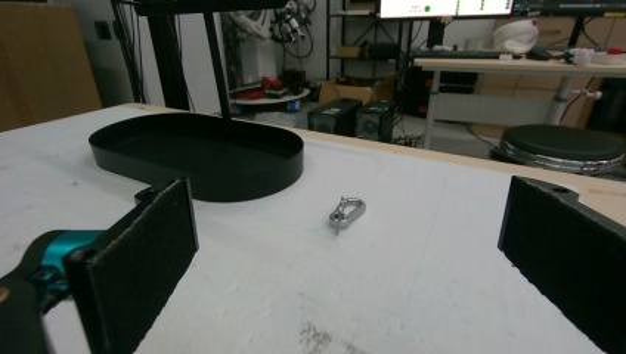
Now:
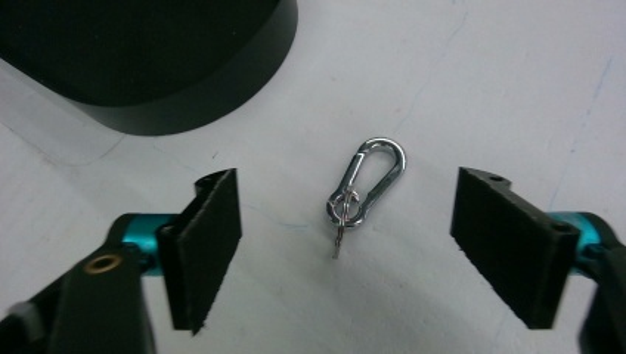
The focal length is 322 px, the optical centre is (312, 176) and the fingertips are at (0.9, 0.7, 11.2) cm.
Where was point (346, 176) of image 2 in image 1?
[337, 209]
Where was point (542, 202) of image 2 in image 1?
[430, 218]
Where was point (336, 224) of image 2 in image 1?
[335, 224]
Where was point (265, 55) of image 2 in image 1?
[287, 172]
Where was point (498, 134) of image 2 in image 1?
[405, 199]
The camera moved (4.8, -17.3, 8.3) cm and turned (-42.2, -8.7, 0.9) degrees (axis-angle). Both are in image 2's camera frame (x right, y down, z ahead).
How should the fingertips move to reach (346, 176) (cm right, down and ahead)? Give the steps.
In image 1: (337, 209)
Lens distortion: small
With the camera's turn undone = (337, 209) rotated by (42.2, 8.7, -0.9) degrees = (400, -66)
Disparity in y = -66 - 176 = -242 px
Pixels from centre = -66 - 176 = -242 px
Depth = (focal length * move down - pixels from centre * move ahead) / disparity = (322 * (-17.3) - (-242) * 8.3) / (-242) = (-5570.6 - (-2008.6)) / (-242) = -3562 / (-242) = 14.7 cm
Right of the camera = (x - centre x) * depth / focal length = (346 - 312) * 14.7 / 322 = 1.6 cm
Down from the camera = (y - centre y) * depth / focal length = (176 - 176) * 14.7 / 322 = 0.0 cm
From the fingertips = (right, down, depth) - fingertips = (1.6, 0.0, 14.7) - (0.9, 0.7, 11.2) = (0.7, -0.7, 3.5) cm
If I closed now, would that point be between the fingertips? no
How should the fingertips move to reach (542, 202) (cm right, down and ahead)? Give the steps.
In image 1: (430, 218)
Lens distortion: small
With the camera's turn undone = (430, 218) rotated by (42.2, 8.7, -0.9) degrees = (524, -59)
Disparity in y = -59 - 202 = -261 px
Pixels from centre = -59 - 176 = -235 px
Depth = (focal length * move down - pixels from centre * move ahead) / disparity = (322 * (-17.3) - (-235) * 8.3) / (-261) = (-5570.6 - (-1950.5)) / (-261) = -3620.1 / (-261) = 13.9 cm
Right of the camera = (x - centre x) * depth / focal length = (542 - 312) * 13.9 / 322 = 9.9 cm
Down from the camera = (y - centre y) * depth / focal length = (202 - 176) * 13.9 / 322 = 1.1 cm
From the fingertips = (right, down, depth) - fingertips = (9.9, 1.1, 13.9) - (0.9, 0.7, 11.2) = (9.0, 0.4, 2.7) cm
If I closed now, would that point be between the fingertips? no
